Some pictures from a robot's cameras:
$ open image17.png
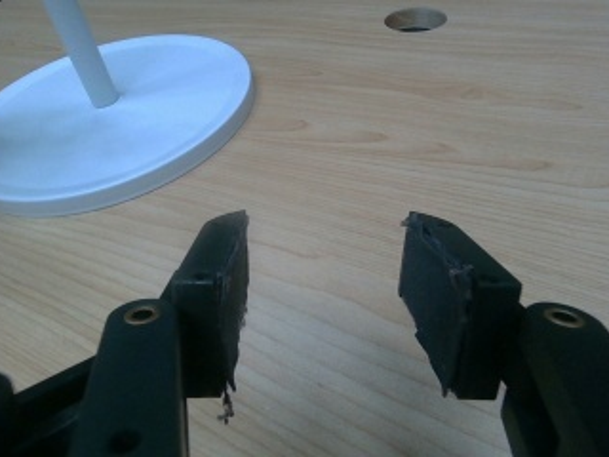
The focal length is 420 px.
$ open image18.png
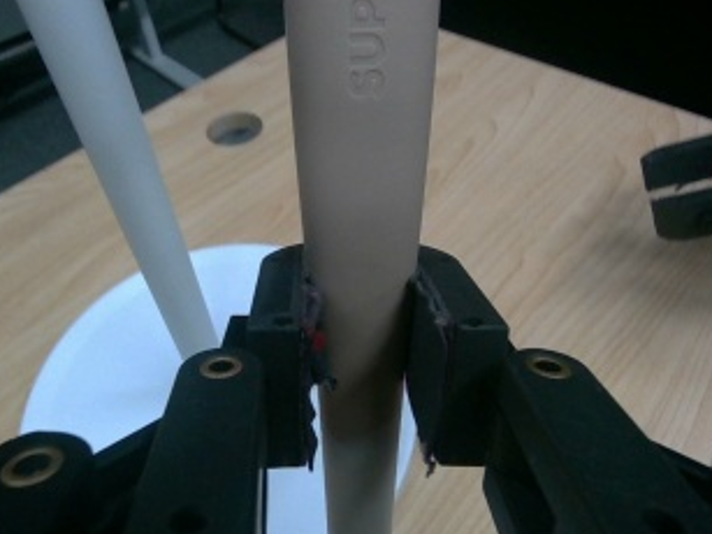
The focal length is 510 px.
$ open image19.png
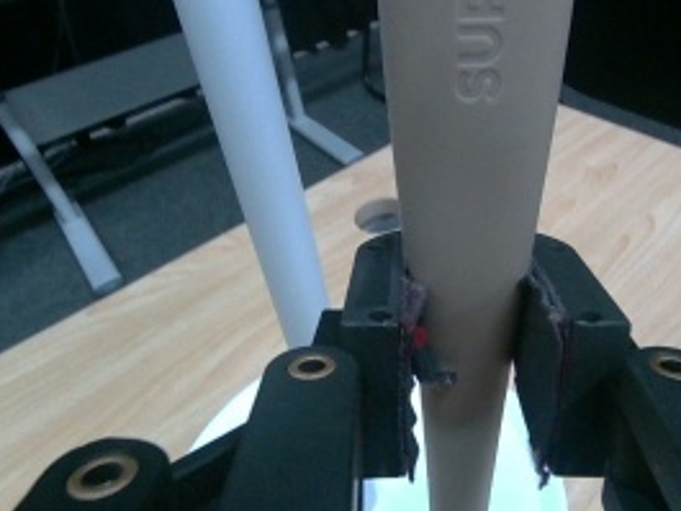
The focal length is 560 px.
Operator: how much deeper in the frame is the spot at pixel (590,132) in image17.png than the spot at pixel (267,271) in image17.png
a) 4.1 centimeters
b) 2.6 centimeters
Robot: a
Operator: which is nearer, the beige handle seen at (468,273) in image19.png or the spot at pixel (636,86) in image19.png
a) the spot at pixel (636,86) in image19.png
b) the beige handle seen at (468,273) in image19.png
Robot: b
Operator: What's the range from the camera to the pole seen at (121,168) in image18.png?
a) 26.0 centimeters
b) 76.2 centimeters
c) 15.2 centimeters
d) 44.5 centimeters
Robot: c
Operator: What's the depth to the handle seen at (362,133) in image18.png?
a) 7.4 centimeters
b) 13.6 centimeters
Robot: a
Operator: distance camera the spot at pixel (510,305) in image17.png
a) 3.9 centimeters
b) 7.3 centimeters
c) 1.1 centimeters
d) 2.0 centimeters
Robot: b
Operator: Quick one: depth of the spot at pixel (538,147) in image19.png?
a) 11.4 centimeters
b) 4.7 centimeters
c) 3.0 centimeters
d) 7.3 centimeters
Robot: d
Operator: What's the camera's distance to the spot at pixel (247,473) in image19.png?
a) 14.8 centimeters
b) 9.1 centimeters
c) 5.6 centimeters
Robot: c
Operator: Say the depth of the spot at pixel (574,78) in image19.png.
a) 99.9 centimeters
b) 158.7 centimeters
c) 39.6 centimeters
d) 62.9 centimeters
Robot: b
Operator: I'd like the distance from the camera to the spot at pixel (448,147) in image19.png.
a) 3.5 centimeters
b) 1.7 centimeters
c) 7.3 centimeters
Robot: c
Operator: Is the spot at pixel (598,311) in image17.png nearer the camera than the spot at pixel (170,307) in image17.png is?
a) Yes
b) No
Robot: b
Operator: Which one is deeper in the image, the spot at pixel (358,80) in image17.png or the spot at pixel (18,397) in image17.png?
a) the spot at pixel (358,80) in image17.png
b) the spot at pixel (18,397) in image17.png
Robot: a
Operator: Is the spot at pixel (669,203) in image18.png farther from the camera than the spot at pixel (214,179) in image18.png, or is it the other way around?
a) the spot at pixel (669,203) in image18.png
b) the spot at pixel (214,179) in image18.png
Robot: b
